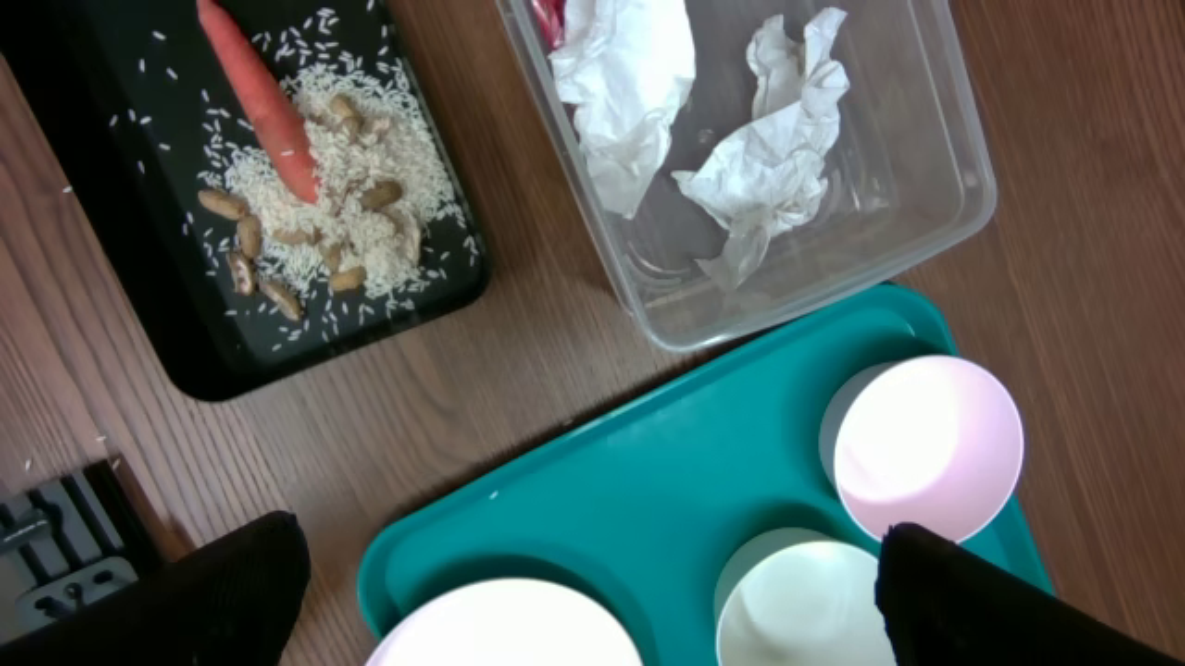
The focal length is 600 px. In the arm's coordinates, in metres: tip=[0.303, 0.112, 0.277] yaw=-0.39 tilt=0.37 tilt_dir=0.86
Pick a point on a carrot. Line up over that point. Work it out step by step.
Carrot: pixel (273, 117)
Where the gripper would land: (540, 340)
Offset right in the image ≈ -0.143 m
Offset up in the image ≈ 0.125 m
Image right, in the arm's axes = (cos(yaw), sin(yaw)) = (cos(-0.39), sin(-0.39)) = (0.925, -0.380)
Image up, in the arm's axes = (-sin(yaw), cos(yaw)) = (0.380, 0.925)
Move = offset right × image right + offset up × image up = -0.143 × (0.925, -0.380) + 0.125 × (0.380, 0.925) = (-0.085, 0.170) m
Goal = tip + move = (0.303, 0.112) + (-0.085, 0.170) = (0.218, 0.282) m
Distance to move = √((-0.085)² + 0.170²) = 0.190 m
Lined up before the move (within 0.02 m)? 0.190 ≥ 0.02, so no
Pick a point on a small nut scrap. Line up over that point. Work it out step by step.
Small nut scrap: pixel (224, 204)
Where the gripper would land: (540, 340)
Offset right in the image ≈ -0.180 m
Offset up in the image ≈ 0.080 m
Image right, in the arm's axes = (cos(yaw), sin(yaw)) = (cos(-0.39), sin(-0.39)) = (0.925, -0.380)
Image up, in the arm's axes = (-sin(yaw), cos(yaw)) = (0.380, 0.925)
Move = offset right × image right + offset up × image up = -0.180 × (0.925, -0.380) + 0.080 × (0.380, 0.925) = (-0.136, 0.142) m
Goal = tip + move = (0.303, 0.112) + (-0.136, 0.142) = (0.167, 0.254) m
Distance to move = √((-0.136)² + 0.142²) = 0.197 m
Lined up before the move (within 0.02 m)? 0.197 ≥ 0.02, so no
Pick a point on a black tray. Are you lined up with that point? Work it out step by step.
Black tray: pixel (76, 43)
Where the gripper would land: (540, 340)
Offset right in the image ≈ -0.254 m
Offset up in the image ≈ 0.166 m
Image right, in the arm's axes = (cos(yaw), sin(yaw)) = (cos(-0.39), sin(-0.39)) = (0.925, -0.380)
Image up, in the arm's axes = (-sin(yaw), cos(yaw)) = (0.380, 0.925)
Move = offset right × image right + offset up × image up = -0.254 × (0.925, -0.380) + 0.166 × (0.380, 0.925) = (-0.172, 0.250) m
Goal = tip + move = (0.303, 0.112) + (-0.172, 0.250) = (0.131, 0.362) m
Distance to move = √((-0.172)² + 0.250²) = 0.303 m
Lined up (within 0.02 m)? 0.303 ≥ 0.02, so no
